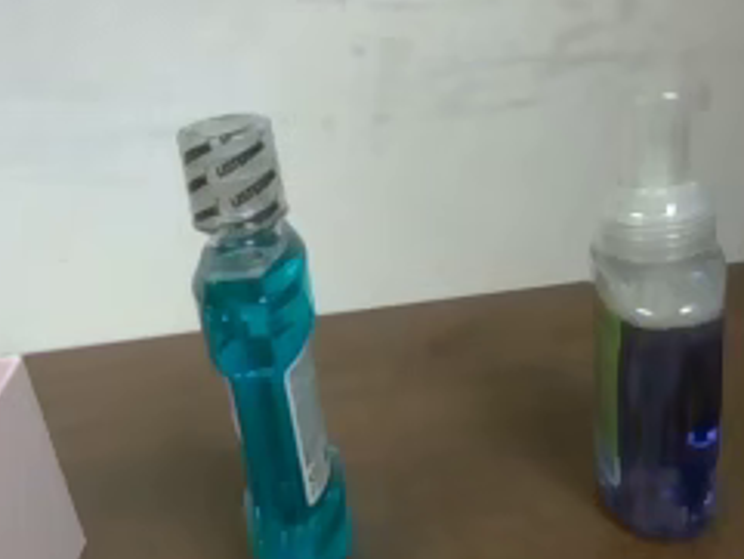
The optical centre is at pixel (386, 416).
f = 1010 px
1. Locate the blue mouthwash bottle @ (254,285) in 3D relative to the camera. Output x, y, z in mm, where the axes are x right, y up, z backward.
(-43, 43, -327)
